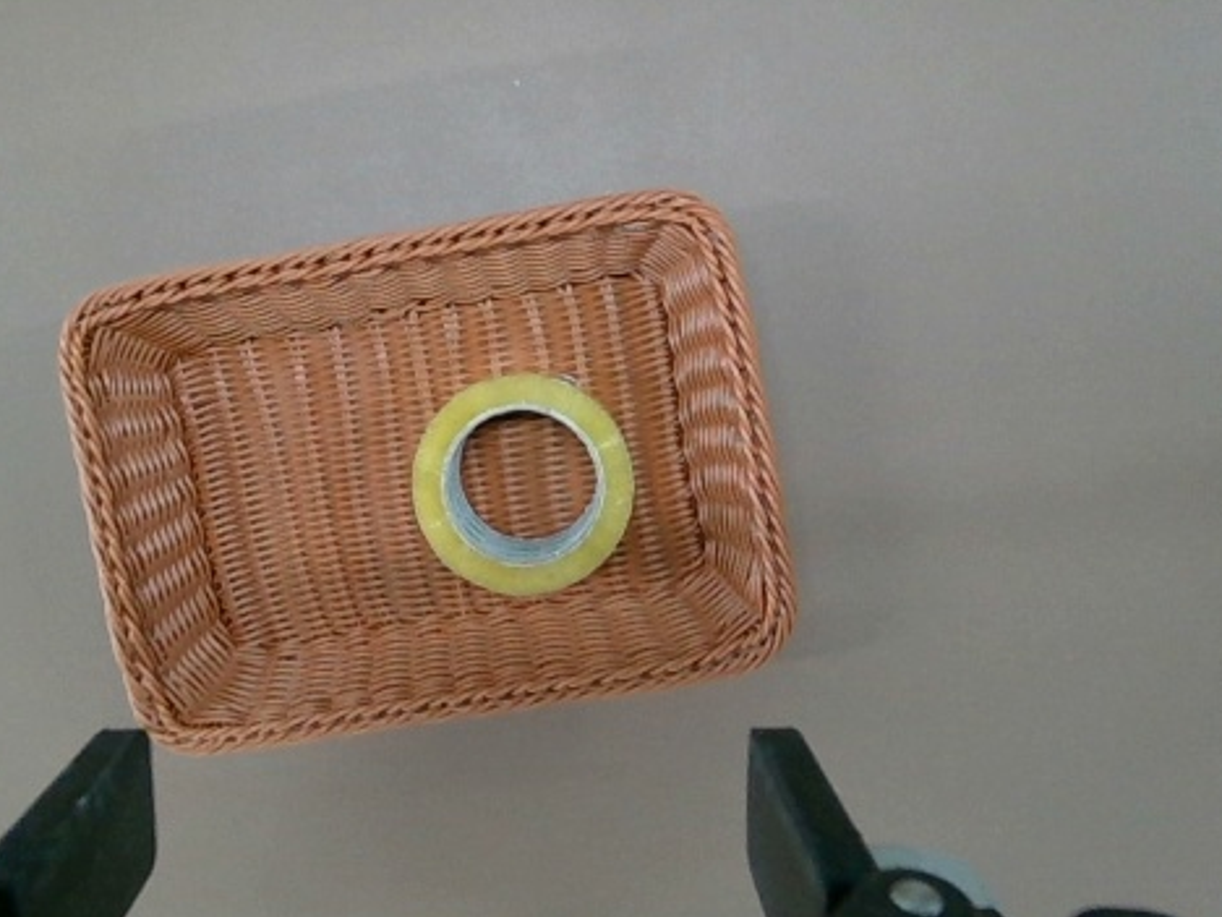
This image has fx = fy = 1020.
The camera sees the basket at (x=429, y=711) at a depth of 514 mm.
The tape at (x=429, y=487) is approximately 110 mm in width.
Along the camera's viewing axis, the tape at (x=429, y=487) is 510 mm out.
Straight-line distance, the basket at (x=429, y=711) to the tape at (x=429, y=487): 115 mm.
